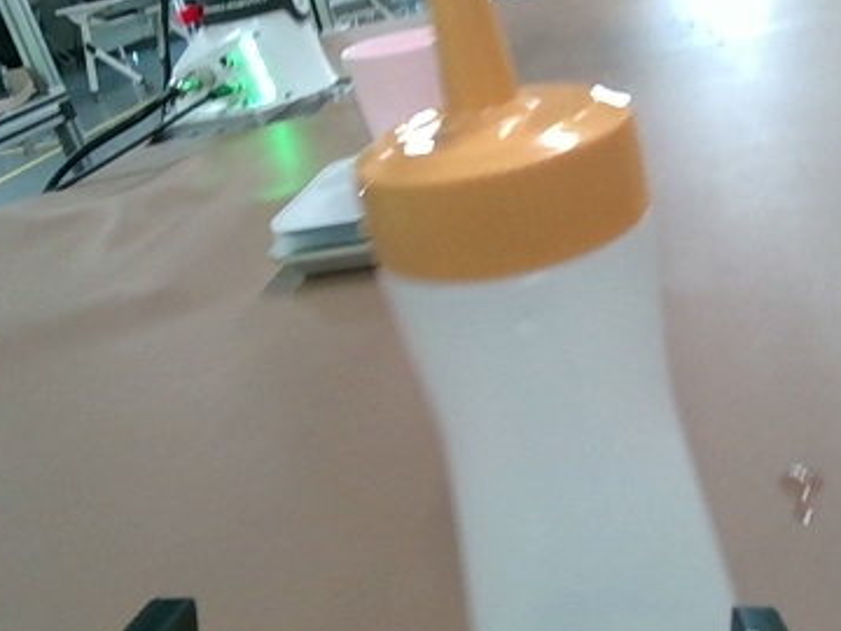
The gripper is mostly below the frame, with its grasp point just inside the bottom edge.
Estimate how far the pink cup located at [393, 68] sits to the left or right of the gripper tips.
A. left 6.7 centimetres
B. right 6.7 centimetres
A
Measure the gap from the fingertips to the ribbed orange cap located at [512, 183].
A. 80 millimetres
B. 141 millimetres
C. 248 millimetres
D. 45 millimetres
A
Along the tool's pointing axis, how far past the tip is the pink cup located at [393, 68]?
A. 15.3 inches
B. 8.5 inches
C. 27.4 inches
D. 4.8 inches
A
